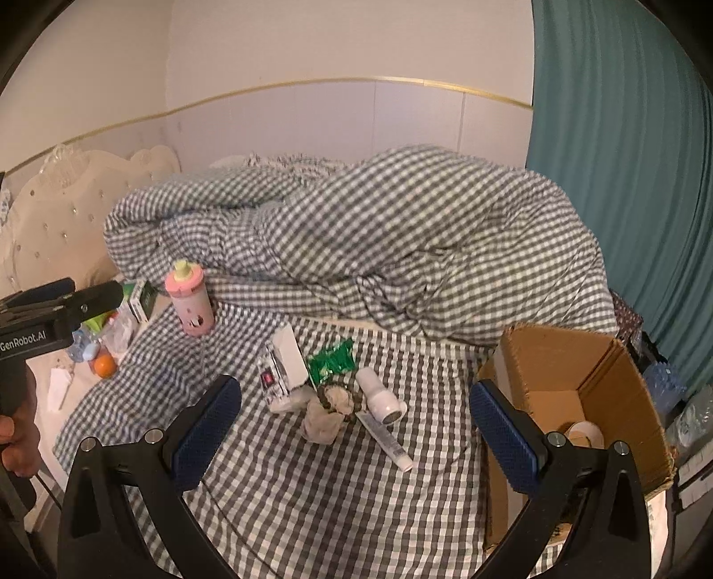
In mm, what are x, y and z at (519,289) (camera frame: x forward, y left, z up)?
(406, -275, 16)

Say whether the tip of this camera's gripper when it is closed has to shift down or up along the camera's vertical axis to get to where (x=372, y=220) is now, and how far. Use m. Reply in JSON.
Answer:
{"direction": "up", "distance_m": 0.163}

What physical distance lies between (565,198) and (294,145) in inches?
46.02

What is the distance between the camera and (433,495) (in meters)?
0.273

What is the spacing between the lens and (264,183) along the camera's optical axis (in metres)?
0.596

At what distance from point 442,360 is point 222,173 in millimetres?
636

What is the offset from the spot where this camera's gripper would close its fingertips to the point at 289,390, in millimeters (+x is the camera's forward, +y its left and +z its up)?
(231, 94, -90)

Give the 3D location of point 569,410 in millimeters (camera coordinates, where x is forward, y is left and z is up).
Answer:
(338, -366, -192)

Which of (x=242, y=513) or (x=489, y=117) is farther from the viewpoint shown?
(x=489, y=117)

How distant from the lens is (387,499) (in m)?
0.274

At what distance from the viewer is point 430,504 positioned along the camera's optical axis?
264 mm

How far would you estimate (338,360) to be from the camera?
1.438 ft

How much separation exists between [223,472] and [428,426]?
0.976 feet

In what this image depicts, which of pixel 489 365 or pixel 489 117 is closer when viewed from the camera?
pixel 489 365

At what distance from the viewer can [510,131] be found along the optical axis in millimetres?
907

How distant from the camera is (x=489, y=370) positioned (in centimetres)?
34.5

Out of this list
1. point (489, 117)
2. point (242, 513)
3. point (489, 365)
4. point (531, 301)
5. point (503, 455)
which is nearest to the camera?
point (503, 455)

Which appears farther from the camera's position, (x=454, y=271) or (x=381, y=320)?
(x=381, y=320)

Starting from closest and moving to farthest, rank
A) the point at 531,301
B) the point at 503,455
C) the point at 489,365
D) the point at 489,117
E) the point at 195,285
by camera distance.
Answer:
the point at 503,455 < the point at 489,365 < the point at 531,301 < the point at 195,285 < the point at 489,117

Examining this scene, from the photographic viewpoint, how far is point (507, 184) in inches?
16.74

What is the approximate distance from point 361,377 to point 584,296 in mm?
450

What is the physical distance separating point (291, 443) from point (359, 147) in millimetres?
1189

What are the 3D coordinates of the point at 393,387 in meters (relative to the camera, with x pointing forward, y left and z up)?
(0.420, -0.058, -0.141)

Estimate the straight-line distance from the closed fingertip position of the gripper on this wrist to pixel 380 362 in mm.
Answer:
343

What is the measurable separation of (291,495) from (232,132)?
61.24 inches

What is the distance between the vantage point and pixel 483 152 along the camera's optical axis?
1001 millimetres

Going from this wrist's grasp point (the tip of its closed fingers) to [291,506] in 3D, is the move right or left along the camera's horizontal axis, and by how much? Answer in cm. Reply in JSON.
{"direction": "left", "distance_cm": 8.1}
